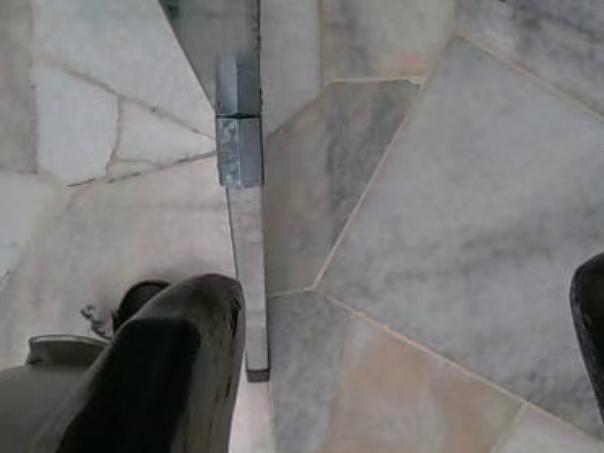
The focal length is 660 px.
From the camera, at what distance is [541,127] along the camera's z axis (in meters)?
0.675

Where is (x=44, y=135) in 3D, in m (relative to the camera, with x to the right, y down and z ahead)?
(-0.245, -0.085, 0.639)

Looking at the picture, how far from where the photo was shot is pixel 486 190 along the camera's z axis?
2.204 feet

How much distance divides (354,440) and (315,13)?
430 millimetres

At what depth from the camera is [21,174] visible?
0.639 m

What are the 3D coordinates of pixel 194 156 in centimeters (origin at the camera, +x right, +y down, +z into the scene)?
(-10.4, -6.6, 64.9)

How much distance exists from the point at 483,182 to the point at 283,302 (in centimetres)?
23.6

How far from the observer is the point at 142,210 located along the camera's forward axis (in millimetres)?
646

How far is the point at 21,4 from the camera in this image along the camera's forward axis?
636 mm

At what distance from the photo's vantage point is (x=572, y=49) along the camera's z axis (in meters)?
0.676

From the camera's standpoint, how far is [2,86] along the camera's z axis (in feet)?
2.087

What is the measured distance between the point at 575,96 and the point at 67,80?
50.3 centimetres

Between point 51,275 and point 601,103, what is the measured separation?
0.579m

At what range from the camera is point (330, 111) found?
25.98 inches

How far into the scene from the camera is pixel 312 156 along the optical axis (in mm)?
659

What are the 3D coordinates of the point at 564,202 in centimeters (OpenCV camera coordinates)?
(27.1, -2.4, 67.8)

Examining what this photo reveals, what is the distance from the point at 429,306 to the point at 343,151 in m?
0.179

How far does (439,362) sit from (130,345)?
0.632 meters
